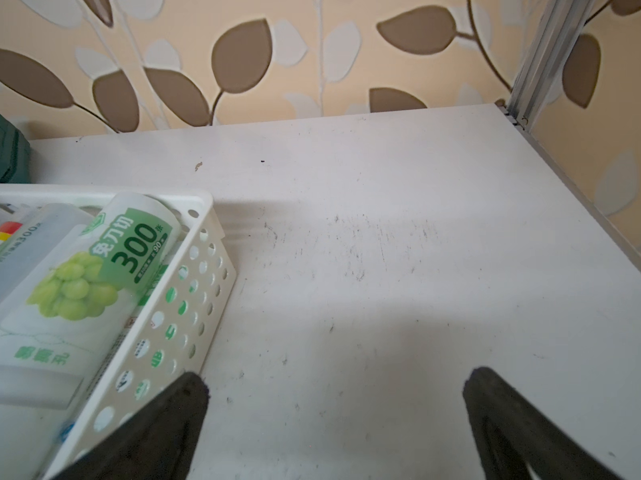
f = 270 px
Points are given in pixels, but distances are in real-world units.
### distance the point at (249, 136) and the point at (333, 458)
The estimated distance from the point at (333, 458) to the point at (249, 136) is 39.8 centimeters.

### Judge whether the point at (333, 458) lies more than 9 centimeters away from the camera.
Yes.

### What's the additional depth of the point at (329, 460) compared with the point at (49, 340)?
From the camera, the point at (329, 460) is more distant than the point at (49, 340) by 2.2 centimeters.

